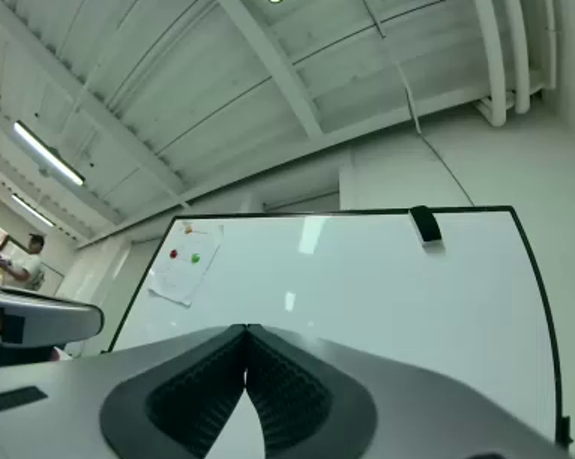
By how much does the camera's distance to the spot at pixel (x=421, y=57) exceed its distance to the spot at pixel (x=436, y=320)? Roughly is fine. 724 millimetres
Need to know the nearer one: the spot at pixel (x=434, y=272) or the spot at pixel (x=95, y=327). the spot at pixel (x=95, y=327)
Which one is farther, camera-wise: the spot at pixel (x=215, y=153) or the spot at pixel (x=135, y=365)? the spot at pixel (x=215, y=153)
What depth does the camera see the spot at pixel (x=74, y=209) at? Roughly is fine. 3415 millimetres
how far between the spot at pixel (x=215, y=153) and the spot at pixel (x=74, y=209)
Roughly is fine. 3936 millimetres
